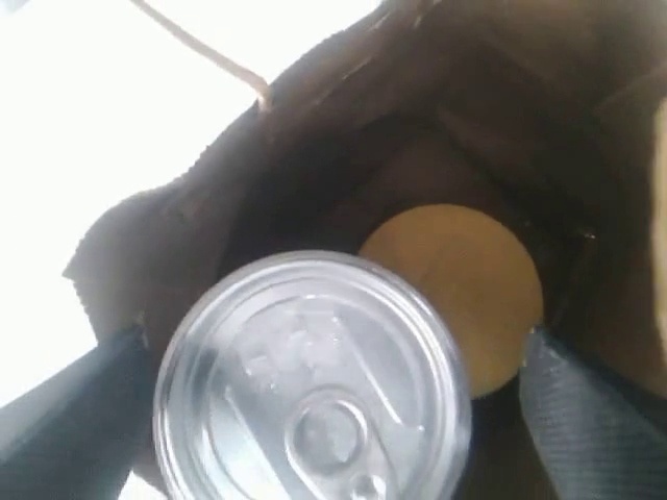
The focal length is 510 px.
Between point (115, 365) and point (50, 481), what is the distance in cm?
2.4

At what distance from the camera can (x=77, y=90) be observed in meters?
0.441

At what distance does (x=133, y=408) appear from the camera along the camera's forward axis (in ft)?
0.348

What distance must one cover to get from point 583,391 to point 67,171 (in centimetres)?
43.4

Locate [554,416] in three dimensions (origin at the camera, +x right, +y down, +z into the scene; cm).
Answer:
(4.4, 3.7, 10.2)

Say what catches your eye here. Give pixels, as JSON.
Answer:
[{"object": "jar", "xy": [459, 277]}]

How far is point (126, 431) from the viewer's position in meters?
0.103

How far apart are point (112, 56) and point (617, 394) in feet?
1.522

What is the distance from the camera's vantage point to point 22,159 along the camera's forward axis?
1.412 ft

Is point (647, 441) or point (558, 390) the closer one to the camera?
point (647, 441)

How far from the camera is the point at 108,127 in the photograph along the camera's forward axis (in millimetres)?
434

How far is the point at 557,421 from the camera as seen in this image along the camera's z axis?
0.101 meters

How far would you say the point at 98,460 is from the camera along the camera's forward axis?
93mm

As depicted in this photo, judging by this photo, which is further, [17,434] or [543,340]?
[543,340]

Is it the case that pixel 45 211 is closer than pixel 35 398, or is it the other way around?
pixel 35 398

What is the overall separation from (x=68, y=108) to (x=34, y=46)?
0.067 meters

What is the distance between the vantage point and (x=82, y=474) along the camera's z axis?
0.289ft

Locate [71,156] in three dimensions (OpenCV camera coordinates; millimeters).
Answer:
(-217, -58, 430)
